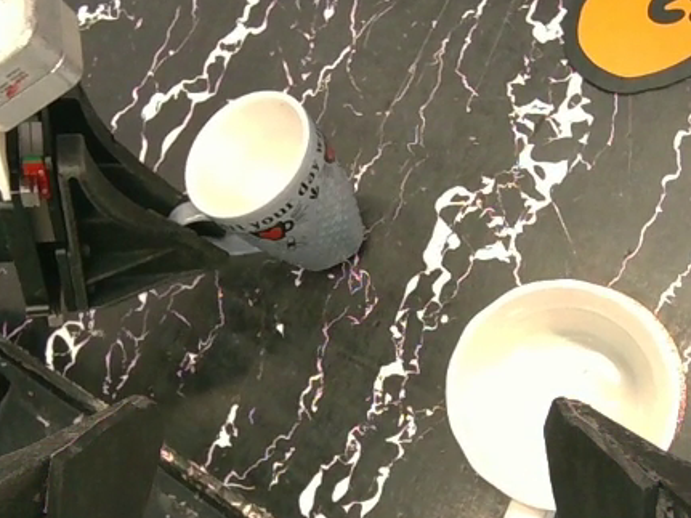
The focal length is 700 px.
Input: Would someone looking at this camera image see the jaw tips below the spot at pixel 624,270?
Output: Yes.
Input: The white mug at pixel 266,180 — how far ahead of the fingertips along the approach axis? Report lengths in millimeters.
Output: 197 millimeters from the fingertips.
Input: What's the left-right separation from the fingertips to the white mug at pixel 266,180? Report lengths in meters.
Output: Close to 0.048 meters left.
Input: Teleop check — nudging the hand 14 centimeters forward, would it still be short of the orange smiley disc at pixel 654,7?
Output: Yes.
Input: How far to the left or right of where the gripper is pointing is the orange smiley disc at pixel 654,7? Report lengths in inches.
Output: Should be 6.2 inches right.
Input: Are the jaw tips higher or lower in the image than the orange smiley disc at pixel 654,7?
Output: The jaw tips are lower in the image.
